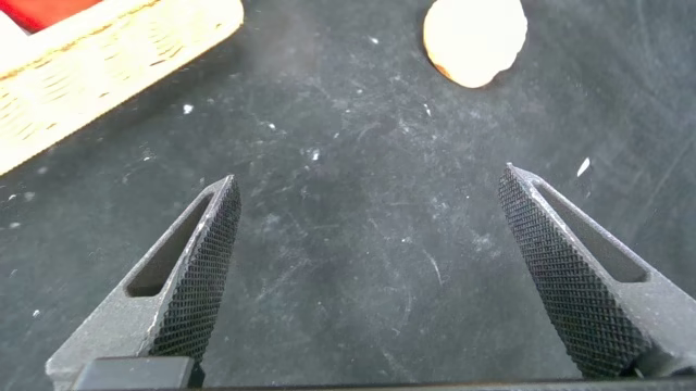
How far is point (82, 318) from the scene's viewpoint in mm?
187

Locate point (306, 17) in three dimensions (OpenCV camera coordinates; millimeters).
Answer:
(-28, -143, 283)

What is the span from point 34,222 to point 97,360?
0.609ft

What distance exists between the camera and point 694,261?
29.4 cm

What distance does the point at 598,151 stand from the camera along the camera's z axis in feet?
1.015

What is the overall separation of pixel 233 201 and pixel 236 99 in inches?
6.09

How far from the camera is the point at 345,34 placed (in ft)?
0.941

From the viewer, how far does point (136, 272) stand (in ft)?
0.266

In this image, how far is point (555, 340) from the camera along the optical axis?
0.795ft

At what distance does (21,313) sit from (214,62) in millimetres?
189

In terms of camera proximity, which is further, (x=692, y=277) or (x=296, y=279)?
(x=692, y=277)

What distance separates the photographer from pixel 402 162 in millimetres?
260

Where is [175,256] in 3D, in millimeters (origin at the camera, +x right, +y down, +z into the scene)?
(-40, 15, 85)

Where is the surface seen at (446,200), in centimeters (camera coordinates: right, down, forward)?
(7.7, 0.5, 25.8)

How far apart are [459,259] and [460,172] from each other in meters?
0.067

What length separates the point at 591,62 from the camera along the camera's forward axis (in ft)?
1.136

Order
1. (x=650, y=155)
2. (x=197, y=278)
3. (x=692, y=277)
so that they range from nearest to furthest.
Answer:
(x=197, y=278) < (x=692, y=277) < (x=650, y=155)

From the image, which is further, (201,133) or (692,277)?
(692,277)

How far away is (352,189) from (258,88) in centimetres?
10.0

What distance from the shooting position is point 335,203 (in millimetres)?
238

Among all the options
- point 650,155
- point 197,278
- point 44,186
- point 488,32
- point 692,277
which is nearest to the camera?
point 197,278

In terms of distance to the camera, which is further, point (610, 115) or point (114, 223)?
point (610, 115)
